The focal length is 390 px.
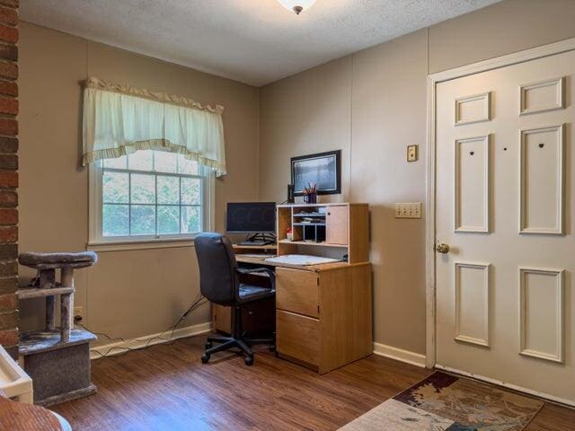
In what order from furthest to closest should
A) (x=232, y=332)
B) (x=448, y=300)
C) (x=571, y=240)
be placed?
1. (x=232, y=332)
2. (x=448, y=300)
3. (x=571, y=240)

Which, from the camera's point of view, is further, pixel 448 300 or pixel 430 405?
pixel 448 300

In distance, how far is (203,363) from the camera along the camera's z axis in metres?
2.89

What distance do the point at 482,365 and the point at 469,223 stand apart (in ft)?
3.07

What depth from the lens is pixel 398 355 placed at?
295 centimetres

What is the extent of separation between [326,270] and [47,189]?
6.78ft

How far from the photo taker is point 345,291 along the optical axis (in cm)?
288

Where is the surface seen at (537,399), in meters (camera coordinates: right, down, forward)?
(1.47, 1.08, 2.29)

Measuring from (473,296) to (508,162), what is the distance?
89cm

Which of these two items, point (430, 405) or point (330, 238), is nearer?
point (430, 405)

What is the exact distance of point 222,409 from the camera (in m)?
2.22

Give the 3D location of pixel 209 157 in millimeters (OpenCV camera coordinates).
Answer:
(-726, -541, 3643)

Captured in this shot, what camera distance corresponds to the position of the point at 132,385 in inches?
99.0

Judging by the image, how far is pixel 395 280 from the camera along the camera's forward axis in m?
2.97

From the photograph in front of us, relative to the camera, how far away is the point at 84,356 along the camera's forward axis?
7.89 feet

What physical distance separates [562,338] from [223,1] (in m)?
2.84

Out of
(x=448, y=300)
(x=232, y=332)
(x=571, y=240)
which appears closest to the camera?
(x=571, y=240)

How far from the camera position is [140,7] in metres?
2.53

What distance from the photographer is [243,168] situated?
4.01m

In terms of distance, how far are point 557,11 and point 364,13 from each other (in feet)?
3.65

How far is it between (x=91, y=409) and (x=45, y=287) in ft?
2.55

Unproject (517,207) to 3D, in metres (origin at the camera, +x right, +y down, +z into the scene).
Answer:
(1.41, -0.05, 2.38)

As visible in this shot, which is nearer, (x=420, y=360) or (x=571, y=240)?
(x=571, y=240)
